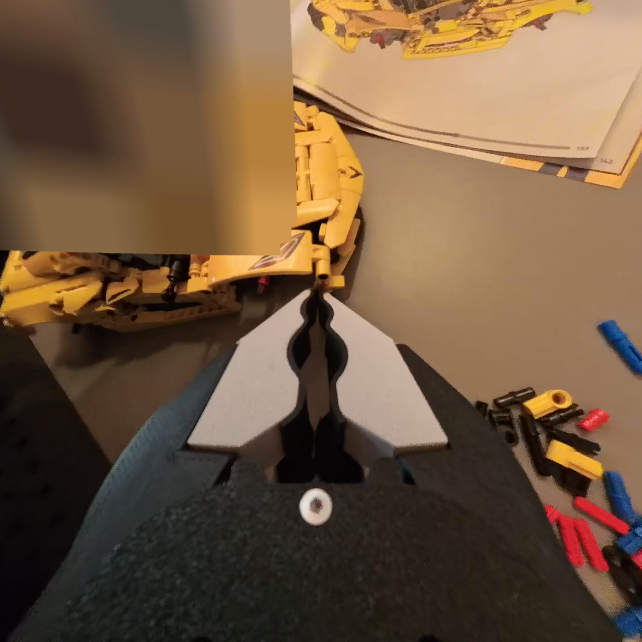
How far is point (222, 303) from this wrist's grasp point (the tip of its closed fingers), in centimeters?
6.6

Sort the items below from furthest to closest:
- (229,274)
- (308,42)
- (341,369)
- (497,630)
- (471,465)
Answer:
1. (308,42)
2. (229,274)
3. (341,369)
4. (471,465)
5. (497,630)

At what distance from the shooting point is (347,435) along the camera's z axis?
0.231 ft

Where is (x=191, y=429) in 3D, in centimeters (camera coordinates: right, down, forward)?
(-3.2, 2.7, 6.7)

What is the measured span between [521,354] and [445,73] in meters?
0.195

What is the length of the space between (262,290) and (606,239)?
0.597ft

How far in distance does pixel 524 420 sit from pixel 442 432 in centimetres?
7.9

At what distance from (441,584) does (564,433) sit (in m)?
0.109

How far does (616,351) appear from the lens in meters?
0.118

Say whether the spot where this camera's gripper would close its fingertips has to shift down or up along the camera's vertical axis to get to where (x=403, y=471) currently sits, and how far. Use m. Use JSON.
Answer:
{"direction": "down", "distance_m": 0.048}

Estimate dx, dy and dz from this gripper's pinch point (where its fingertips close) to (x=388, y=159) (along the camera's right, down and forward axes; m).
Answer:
(0.047, -0.095, 0.031)

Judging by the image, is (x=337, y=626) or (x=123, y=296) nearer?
(x=337, y=626)

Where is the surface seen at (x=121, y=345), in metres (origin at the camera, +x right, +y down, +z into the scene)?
(-0.154, 0.019, 0.208)

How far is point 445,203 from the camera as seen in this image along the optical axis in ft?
0.532

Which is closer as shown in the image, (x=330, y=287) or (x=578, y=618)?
(x=578, y=618)

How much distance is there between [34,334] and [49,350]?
0.103ft

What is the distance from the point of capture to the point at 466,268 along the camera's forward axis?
0.147 m

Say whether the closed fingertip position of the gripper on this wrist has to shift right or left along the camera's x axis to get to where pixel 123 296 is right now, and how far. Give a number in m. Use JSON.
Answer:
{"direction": "left", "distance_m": 0.115}

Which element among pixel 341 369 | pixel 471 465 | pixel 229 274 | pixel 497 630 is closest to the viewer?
pixel 497 630

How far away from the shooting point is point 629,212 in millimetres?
132

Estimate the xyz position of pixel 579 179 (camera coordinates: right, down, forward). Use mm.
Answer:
(137, -75, 143)

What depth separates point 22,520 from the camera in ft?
0.526

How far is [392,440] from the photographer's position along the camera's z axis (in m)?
0.065

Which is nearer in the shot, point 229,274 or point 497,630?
point 497,630

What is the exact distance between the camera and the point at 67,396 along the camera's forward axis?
0.687 ft

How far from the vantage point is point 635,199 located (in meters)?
0.132

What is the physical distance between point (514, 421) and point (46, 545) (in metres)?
0.253
